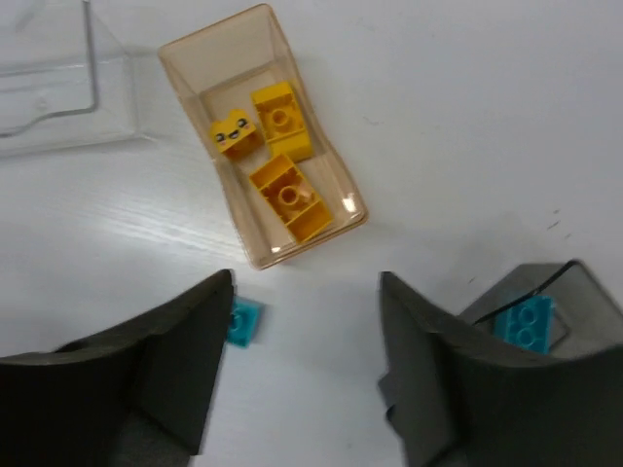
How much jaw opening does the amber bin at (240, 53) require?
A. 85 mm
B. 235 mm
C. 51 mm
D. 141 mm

A. 85 mm

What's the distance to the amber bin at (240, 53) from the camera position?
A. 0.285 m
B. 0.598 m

A. 0.285 m

